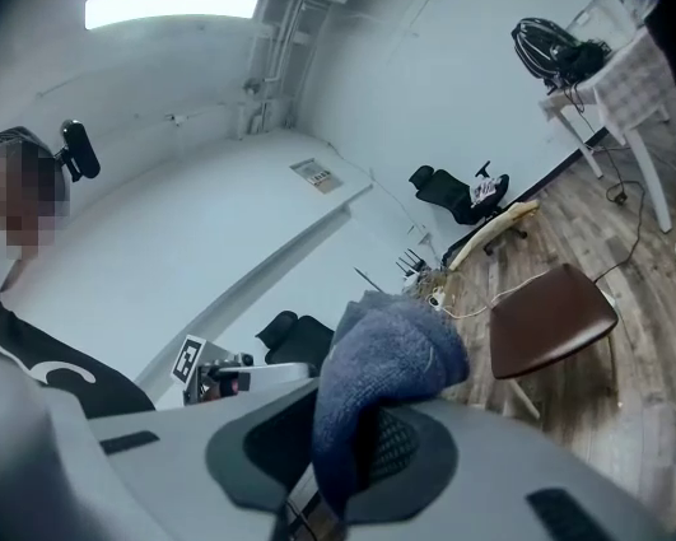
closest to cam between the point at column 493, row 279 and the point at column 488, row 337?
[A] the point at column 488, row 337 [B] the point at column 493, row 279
[A]
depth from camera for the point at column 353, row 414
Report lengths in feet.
0.2 feet
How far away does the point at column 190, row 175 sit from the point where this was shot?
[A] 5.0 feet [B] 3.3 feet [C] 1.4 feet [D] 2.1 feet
[A]
